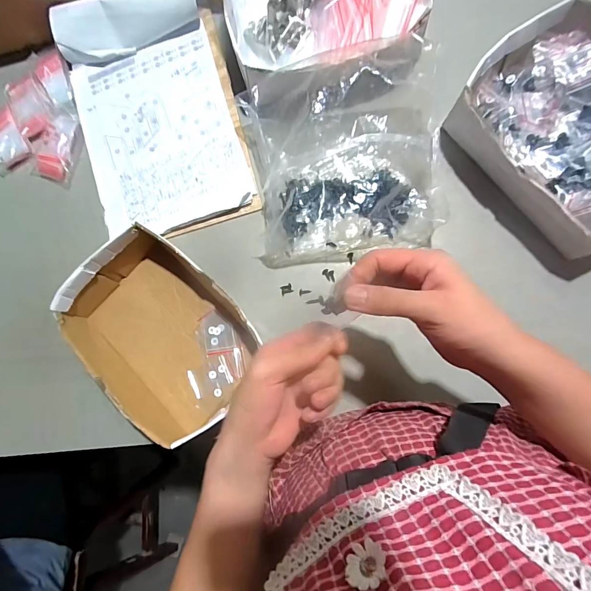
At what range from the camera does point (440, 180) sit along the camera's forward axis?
0.467 m

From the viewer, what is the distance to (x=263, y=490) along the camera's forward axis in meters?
0.298

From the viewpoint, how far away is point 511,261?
18.34 inches

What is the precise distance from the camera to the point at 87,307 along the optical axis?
0.457 m

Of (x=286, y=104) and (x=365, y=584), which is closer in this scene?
(x=365, y=584)

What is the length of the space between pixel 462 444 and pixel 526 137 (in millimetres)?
358

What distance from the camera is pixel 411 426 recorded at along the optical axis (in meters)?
0.331

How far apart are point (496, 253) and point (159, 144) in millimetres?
474

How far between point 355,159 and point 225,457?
1.095 ft

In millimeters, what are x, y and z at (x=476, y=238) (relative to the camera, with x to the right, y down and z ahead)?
(224, -67, 470)

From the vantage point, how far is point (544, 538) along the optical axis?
0.571 ft

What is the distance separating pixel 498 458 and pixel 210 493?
22.5 centimetres

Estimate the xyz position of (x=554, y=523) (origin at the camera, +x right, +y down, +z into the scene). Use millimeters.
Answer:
(132, 118, 182)

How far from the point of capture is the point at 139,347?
0.468 m

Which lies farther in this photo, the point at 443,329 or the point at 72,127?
the point at 72,127

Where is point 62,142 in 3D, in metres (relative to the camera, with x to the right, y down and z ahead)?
(-0.333, -0.213, 0.502)

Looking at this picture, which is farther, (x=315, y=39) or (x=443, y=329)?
(x=315, y=39)

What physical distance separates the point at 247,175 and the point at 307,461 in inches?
14.58

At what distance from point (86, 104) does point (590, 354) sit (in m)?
0.738

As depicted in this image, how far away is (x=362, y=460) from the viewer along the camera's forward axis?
31.0 centimetres

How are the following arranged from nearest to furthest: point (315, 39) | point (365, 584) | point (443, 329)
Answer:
point (365, 584) < point (443, 329) < point (315, 39)

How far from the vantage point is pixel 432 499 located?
215mm

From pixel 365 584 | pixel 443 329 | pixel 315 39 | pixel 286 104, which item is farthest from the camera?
pixel 315 39
